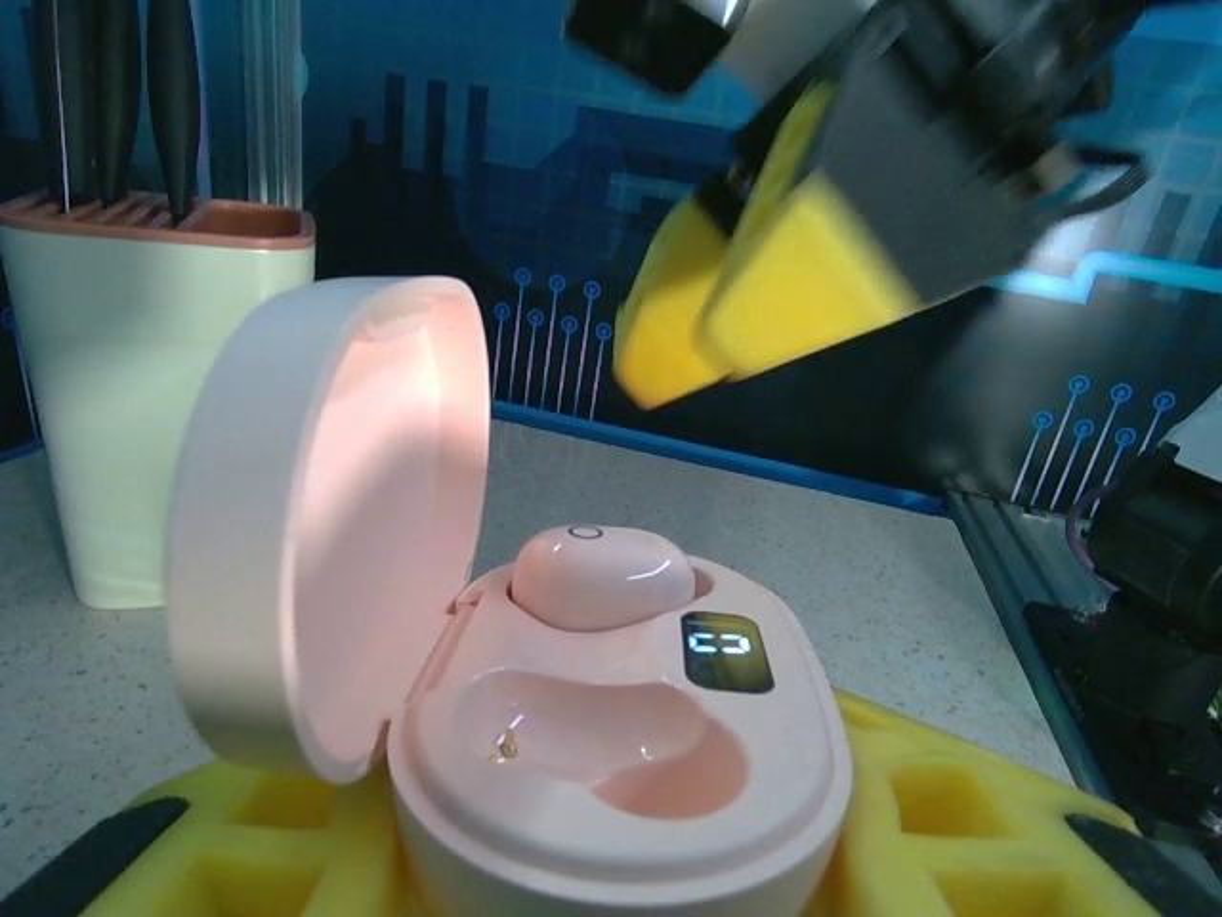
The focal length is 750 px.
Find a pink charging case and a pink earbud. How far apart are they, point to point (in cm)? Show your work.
Pink charging case: at (579, 772), depth: about 6.4 cm
Pink earbud: at (583, 577), depth: about 8.6 cm
Difference across the image: about 1.3 cm
Depth difference = 8.6 - 6.4 = 2.2 cm
Total distance = sqrt(difference across the image^2 + depth difference^2) = sqrt(1.3^2 + 2.2^2) = 2.6 cm
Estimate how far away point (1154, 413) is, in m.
0.667
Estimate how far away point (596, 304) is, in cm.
75.2
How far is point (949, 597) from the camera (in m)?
0.538
